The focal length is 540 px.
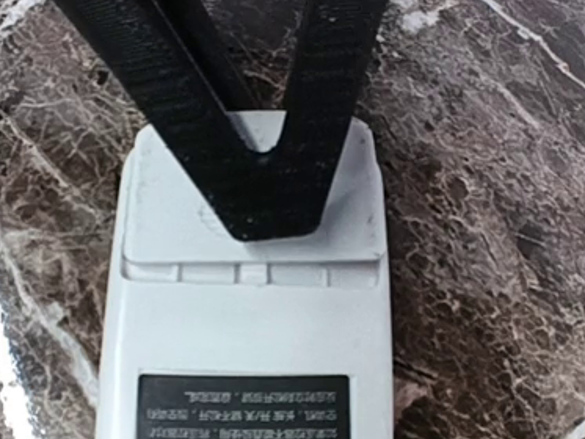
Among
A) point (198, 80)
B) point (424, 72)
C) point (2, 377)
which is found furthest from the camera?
point (424, 72)

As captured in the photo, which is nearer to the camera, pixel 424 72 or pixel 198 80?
pixel 198 80

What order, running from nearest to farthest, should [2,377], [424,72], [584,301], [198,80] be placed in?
[198,80] → [2,377] → [584,301] → [424,72]

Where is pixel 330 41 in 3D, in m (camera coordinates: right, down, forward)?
(0.006, -0.025, 0.074)

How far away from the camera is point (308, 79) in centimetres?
7.7

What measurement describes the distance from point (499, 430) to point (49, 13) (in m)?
0.17

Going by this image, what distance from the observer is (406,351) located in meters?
0.11

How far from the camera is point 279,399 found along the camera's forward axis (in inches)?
3.47

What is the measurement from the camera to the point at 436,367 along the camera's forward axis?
113mm

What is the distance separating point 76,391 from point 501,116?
0.435ft

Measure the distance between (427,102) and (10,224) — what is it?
0.11m

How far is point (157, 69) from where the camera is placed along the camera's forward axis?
74 millimetres

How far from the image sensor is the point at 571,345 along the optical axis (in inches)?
4.69

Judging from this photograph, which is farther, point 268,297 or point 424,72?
point 424,72

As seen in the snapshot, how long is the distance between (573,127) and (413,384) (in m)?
0.10

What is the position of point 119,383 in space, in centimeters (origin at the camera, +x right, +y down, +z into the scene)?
(-3.0, 2.8, 8.6)

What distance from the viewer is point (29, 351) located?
0.338 ft

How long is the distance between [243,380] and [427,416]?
0.146 ft

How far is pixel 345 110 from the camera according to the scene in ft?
0.26

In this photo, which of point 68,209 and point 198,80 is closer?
point 198,80

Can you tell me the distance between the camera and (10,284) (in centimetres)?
10.9

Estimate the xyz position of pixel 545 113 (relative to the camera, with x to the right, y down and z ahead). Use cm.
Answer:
(7.7, -3.3, 15.1)

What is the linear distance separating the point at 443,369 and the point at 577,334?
40 mm
